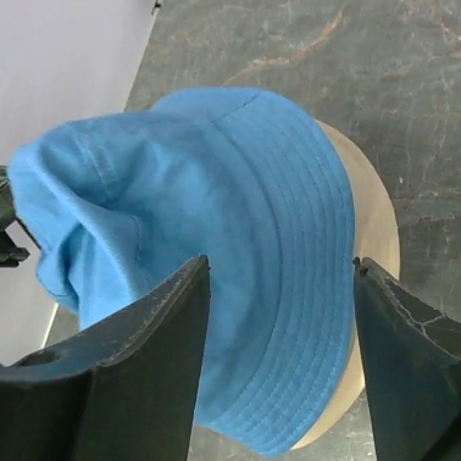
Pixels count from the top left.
Find the beige hat at (377, 242) in the image. Is the blue hat at (228, 175) to the right or left of it?

left

Advancing 40 millimetres: do the gripper fingertips stop short of the blue hat at (228, 175)? Write 1 for yes and 0 for no.

1

